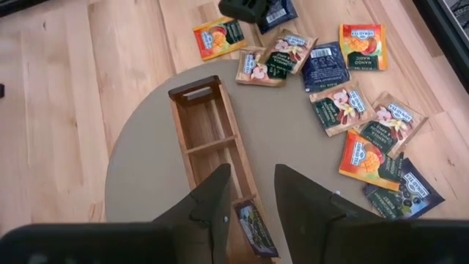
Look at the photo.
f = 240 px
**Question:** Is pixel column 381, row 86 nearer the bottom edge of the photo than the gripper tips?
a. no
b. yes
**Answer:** a. no

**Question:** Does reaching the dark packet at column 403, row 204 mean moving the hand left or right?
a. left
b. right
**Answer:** b. right

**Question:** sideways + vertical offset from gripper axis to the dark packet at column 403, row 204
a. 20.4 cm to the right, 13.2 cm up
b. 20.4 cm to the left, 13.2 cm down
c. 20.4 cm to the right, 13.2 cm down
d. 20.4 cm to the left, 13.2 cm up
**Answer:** c. 20.4 cm to the right, 13.2 cm down

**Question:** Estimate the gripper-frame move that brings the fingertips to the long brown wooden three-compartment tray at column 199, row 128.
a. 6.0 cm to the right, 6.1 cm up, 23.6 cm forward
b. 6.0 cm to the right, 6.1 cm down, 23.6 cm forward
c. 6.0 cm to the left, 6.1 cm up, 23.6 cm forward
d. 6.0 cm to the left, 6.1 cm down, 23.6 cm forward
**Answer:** d. 6.0 cm to the left, 6.1 cm down, 23.6 cm forward

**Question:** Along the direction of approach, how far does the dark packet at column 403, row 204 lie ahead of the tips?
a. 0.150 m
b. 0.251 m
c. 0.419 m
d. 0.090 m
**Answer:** a. 0.150 m

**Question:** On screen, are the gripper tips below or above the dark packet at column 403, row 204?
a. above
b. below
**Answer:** a. above

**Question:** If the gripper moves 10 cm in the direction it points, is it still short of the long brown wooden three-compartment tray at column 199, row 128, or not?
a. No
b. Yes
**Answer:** b. Yes

